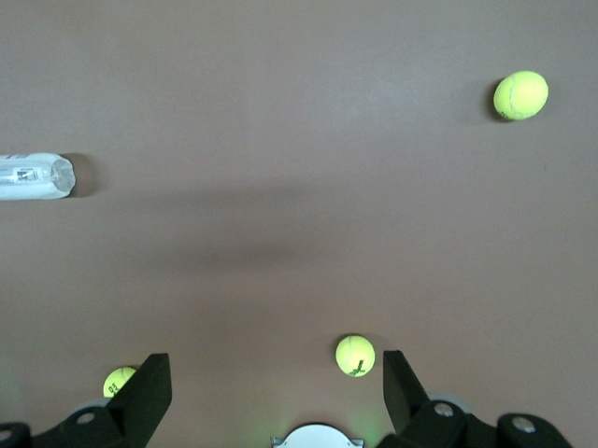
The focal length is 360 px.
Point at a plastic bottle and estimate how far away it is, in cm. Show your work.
Position in the image: (36, 178)
Endpoints: (37, 153), (37, 199)
Span in pixels = 199 - 153 = 46 px
True span: about 7.3 cm
Depth = focal length * true span / span in pixels = 360 * 7.3 / 46 = 57.1 cm
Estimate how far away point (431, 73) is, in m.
0.545
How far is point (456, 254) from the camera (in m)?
0.617
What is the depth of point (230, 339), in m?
0.686
